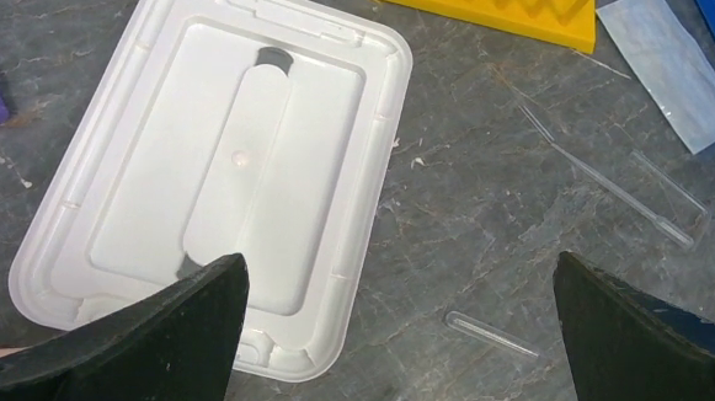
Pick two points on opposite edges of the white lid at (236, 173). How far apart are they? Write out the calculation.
Actual size ≈ 22.1 cm
Endpoints: (76, 133), (374, 208)
Size in pixels = √((374 − 76)² + (208 − 133)²) = 307 px
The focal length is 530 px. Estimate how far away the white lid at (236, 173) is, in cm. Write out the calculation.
Depth = focal length × actual size / size in pixels = 530 × 22.1 / 307 = 38.2 cm
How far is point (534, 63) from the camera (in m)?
0.50
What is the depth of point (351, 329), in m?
0.39
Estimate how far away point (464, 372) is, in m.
0.40
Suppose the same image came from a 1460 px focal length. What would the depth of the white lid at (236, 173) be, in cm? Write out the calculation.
Depth = focal length × actual size / size in pixels = 1460 × 22.1 / 307 = 105.1 cm
